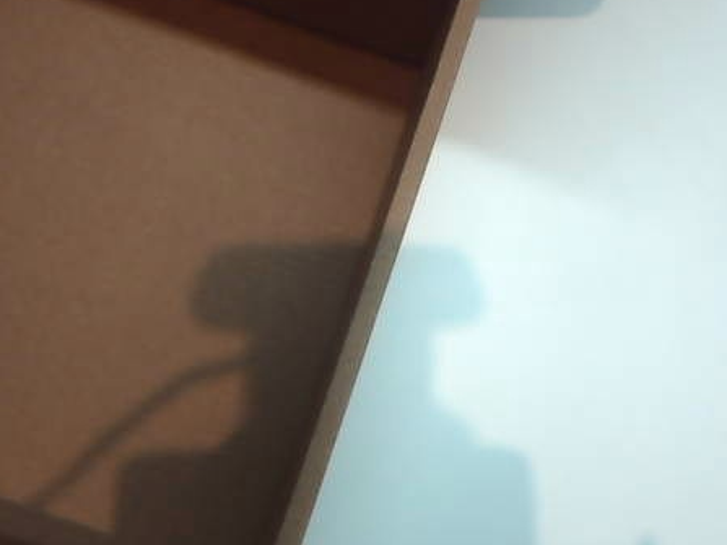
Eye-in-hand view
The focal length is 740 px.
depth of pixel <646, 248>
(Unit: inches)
9.8 in.

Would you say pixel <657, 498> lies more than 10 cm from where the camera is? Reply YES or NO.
YES.

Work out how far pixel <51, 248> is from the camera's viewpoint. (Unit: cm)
22.3 cm.

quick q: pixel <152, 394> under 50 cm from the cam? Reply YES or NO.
YES.

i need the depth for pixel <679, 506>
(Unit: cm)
22.9 cm.

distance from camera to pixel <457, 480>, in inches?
8.8 in.

